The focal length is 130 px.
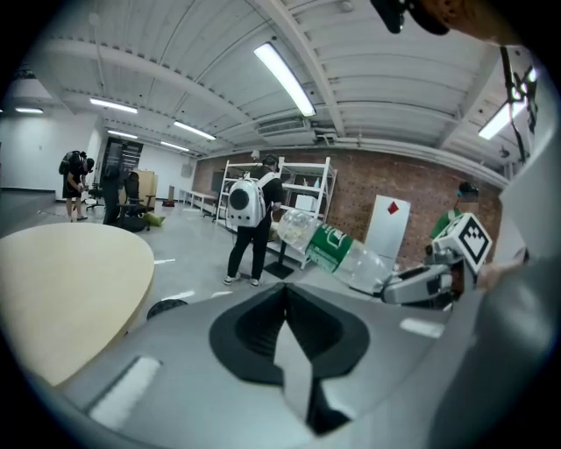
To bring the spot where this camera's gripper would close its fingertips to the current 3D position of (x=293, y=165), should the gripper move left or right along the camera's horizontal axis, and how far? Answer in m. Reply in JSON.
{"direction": "right", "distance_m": 0.211}

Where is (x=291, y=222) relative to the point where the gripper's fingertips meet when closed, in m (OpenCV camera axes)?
(0.009, -0.050, 0.111)

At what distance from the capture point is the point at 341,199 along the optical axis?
2.42m

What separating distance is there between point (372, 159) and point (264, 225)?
2.36m

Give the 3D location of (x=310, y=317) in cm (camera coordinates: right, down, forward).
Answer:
(1.9, 6.4, 7.5)

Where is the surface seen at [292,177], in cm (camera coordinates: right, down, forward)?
(25.3, -97.5, 292.7)

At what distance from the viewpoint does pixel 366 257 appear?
6.48 inches

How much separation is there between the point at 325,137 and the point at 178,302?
301.5 cm

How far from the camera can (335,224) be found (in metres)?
2.47

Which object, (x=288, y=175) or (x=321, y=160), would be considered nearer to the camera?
(x=321, y=160)

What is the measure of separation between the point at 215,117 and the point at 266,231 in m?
3.22

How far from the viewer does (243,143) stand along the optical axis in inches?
156.40

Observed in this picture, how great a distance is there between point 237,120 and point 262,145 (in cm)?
118.7

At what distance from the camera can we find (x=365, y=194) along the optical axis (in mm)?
2180

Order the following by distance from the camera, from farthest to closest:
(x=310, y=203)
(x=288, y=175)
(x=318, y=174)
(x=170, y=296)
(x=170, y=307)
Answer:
(x=288, y=175)
(x=318, y=174)
(x=310, y=203)
(x=170, y=296)
(x=170, y=307)

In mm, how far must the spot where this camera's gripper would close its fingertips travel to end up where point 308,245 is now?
95

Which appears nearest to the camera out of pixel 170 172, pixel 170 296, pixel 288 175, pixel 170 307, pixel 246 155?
pixel 170 307

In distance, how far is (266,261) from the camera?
7.068ft

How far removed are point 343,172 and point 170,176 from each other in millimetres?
6537

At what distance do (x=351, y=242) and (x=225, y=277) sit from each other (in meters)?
1.70

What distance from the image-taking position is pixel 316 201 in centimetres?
219.9

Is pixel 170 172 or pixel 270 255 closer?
pixel 270 255

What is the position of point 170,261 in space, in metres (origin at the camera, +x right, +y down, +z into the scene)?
(-1.465, 0.551, 1.408)

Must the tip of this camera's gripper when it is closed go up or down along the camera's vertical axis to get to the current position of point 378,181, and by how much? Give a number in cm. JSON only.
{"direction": "up", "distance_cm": 76.8}

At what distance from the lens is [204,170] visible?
5.24 meters

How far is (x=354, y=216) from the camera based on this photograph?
7.503 feet

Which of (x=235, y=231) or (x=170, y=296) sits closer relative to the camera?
(x=170, y=296)
